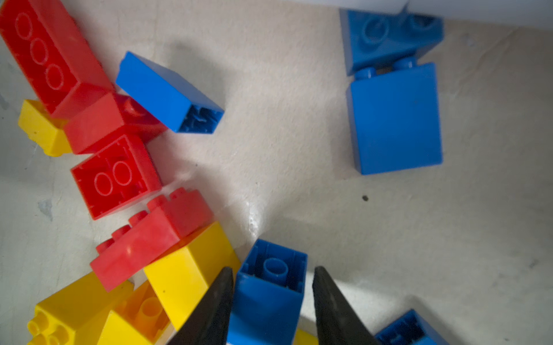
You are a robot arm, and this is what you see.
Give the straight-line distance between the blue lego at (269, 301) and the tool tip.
1 centimeter.
